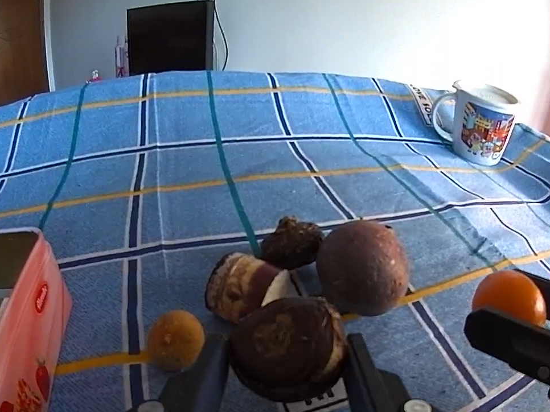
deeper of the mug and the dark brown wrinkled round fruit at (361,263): the mug
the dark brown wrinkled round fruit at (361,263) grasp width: 5 centimetres
